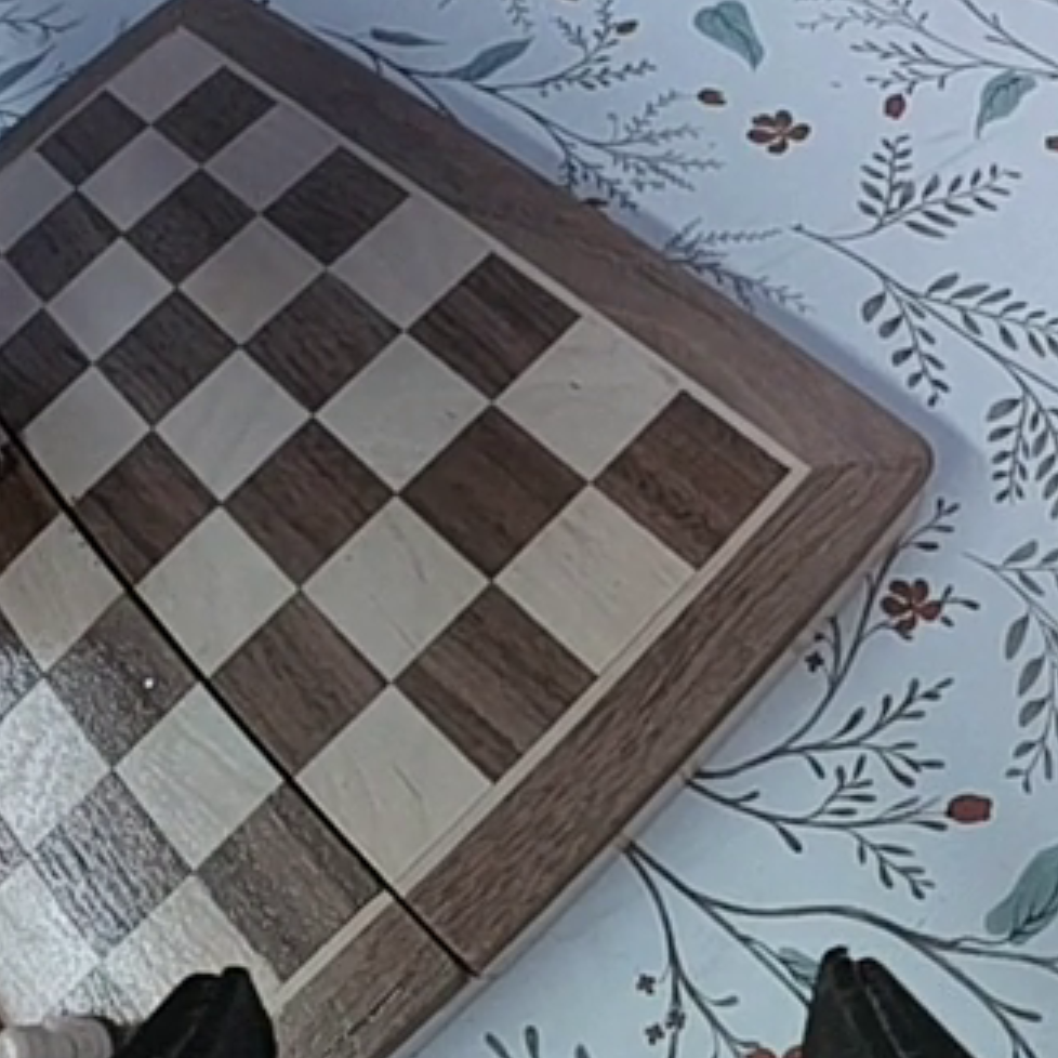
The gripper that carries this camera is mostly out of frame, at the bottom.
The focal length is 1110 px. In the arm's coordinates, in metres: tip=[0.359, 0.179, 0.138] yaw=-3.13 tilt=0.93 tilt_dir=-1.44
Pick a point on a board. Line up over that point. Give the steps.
Board: at (348, 400)
Spot straight below the gripper: (632, 997)
Gap right in the picture ≈ -0.057 m
Gap up in the picture ≈ 0.133 m
Picture right, in the arm's axes = (cos(yaw), sin(yaw)) = (cos(-3.13), sin(-3.13)) = (-1.000, -0.012)
Picture up, in the arm's axes = (-sin(yaw), cos(yaw)) = (0.012, -1.000)
Move = gap right × picture right + gap up × picture up = -0.057 × (-1.000, -0.012) + 0.133 × (0.012, -1.000) = (0.059, -0.132) m
Target = tip + move = (0.359, 0.179) + (0.059, -0.132) = (0.418, 0.047) m
Length of the move = √(0.059² + (-0.132)²) = 0.145 m
Lined up before moving (within 0.02 m)? 0.145 ≥ 0.02, so no
